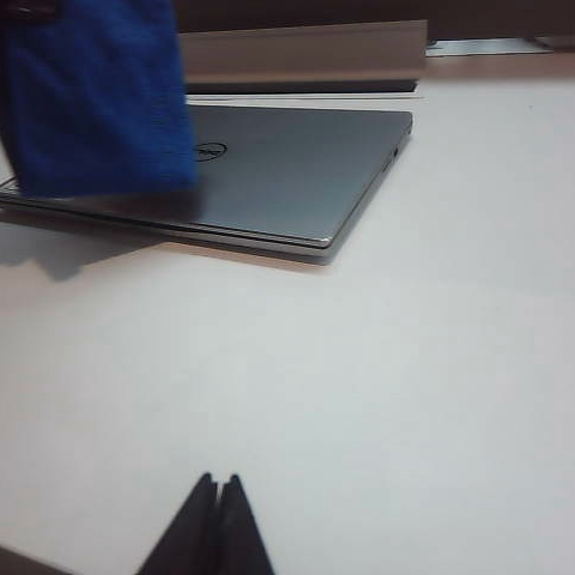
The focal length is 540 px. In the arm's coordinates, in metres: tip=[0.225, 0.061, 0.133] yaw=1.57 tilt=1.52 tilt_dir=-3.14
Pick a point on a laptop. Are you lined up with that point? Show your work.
Laptop: pixel (290, 179)
Going straight down, the gripper lands: below the picture
Error right in the picture ≈ 0.008 m
Error up in the picture ≈ 0.343 m
Picture right, in the arm's axes = (cos(yaw), sin(yaw)) = (cos(1.57), sin(1.57)) = (0.001, 1.000)
Picture up, in the arm's axes = (-sin(yaw), cos(yaw)) = (-1.000, 0.001)
Move = error right * picture right + error up * picture up = 0.008 * (0.001, 1.000) + 0.343 * (-1.000, 0.001) = (-0.343, 0.008) m
New position = tip + move = (0.225, 0.061) + (-0.343, 0.008) = (-0.118, 0.069) m
Distance to move = sqrt((-0.343)^2 + 0.008^2) = 0.343 m
Lined up (within 0.02 m)? 0.343 >= 0.02, so no
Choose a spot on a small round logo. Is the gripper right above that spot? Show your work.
Small round logo: pixel (207, 150)
Going straight down, the gripper lands: below the picture
Error right in the picture ≈ -0.067 m
Error up in the picture ≈ 0.421 m
Picture right, in the arm's axes = (cos(yaw), sin(yaw)) = (cos(1.57), sin(1.57)) = (0.001, 1.000)
Picture up, in the arm's axes = (-sin(yaw), cos(yaw)) = (-1.000, 0.001)
Move = error right * picture right + error up * picture up = -0.067 * (0.001, 1.000) + 0.421 * (-1.000, 0.001) = (-0.421, -0.067) m
New position = tip + move = (0.225, 0.061) + (-0.421, -0.067) = (-0.196, -0.006) m
Distance to move = sqrt((-0.421)^2 + (-0.067)^2) = 0.426 m
Lined up (within 0.02 m)? 0.426 >= 0.02, so no
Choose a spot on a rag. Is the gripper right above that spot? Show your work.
Rag: pixel (85, 102)
Going straight down, the gripper lands: below the picture
Error right in the picture ≈ -0.115 m
Error up in the picture ≈ 0.291 m
Picture right, in the arm's axes = (cos(yaw), sin(yaw)) = (cos(1.57), sin(1.57)) = (0.001, 1.000)
Picture up, in the arm's axes = (-sin(yaw), cos(yaw)) = (-1.000, 0.001)
Move = error right * picture right + error up * picture up = -0.115 * (0.001, 1.000) + 0.291 * (-1.000, 0.001) = (-0.291, -0.115) m
New position = tip + move = (0.225, 0.061) + (-0.291, -0.115) = (-0.066, -0.054) m
Distance to move = sqrt((-0.291)^2 + (-0.115)^2) = 0.313 m
Lined up (within 0.02 m)? 0.313 >= 0.02, so no
